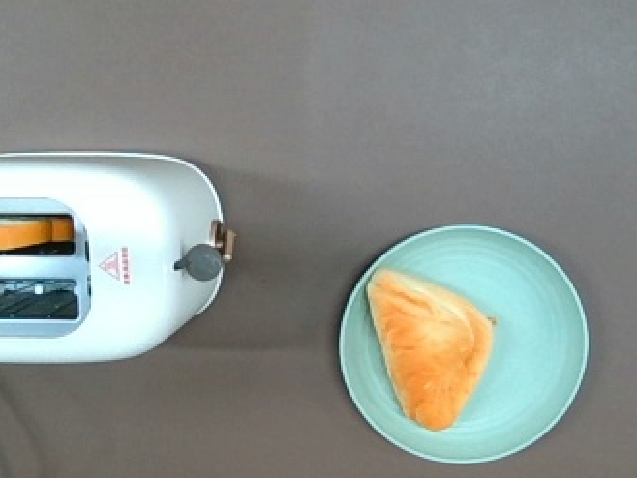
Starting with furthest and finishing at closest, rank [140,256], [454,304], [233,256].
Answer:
[233,256] > [454,304] > [140,256]

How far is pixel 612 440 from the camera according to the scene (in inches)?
24.25

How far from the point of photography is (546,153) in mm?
593

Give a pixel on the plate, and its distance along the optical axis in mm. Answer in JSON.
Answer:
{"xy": [539, 391], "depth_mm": 606}

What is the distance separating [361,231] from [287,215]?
0.06 metres

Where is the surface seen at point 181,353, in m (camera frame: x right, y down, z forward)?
(-0.118, 0.099, 0.640)

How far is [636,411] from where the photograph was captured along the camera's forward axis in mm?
611

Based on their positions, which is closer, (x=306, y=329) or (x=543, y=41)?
(x=543, y=41)

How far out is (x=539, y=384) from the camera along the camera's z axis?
0.61m

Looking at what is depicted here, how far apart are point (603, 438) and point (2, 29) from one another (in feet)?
1.98

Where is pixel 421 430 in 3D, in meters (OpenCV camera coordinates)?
(0.086, 0.161, 0.616)

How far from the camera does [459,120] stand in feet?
1.95

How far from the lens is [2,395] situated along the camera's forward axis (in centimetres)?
66.0

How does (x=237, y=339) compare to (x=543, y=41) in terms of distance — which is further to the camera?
(x=237, y=339)

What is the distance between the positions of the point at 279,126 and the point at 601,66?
0.843 ft

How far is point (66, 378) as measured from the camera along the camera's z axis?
65.3 centimetres

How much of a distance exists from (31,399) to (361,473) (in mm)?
297

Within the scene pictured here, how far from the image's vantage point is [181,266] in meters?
0.49
